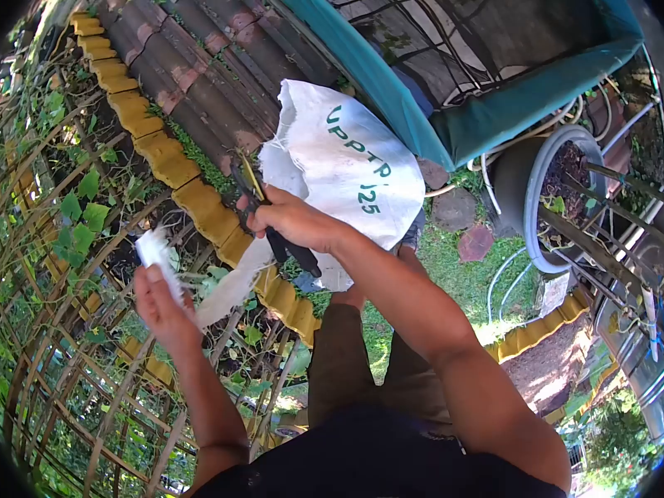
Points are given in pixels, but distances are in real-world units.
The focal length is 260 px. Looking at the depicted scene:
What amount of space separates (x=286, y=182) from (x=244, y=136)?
547 millimetres

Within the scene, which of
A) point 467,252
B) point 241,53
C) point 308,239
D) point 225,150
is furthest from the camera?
point 467,252

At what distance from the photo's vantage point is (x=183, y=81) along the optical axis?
72.7cm

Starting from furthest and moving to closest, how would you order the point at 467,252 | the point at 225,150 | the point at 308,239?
the point at 467,252
the point at 225,150
the point at 308,239

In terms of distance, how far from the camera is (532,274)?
1.140 metres

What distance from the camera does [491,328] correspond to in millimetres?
1394

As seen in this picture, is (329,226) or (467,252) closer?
(329,226)

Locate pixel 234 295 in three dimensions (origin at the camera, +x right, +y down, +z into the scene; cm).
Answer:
(-15.1, 7.2, 36.8)

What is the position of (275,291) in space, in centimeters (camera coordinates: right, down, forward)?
(-27.4, 20.5, 120.2)

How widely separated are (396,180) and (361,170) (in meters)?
0.177

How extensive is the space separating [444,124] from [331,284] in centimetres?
47.9

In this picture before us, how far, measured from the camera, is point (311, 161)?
40.1 cm

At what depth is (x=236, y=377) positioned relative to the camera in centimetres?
87.6

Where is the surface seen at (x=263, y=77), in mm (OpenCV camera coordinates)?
(-255, -627, 755)

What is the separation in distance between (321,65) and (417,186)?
1.815ft

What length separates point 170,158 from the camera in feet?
2.817

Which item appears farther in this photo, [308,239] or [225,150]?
[225,150]

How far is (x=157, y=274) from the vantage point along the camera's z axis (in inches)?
9.23

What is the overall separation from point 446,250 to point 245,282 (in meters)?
0.995

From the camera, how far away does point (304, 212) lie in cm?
30.1

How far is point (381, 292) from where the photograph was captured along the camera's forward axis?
0.995 feet

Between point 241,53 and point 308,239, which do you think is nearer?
point 308,239

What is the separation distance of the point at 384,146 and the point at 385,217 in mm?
170
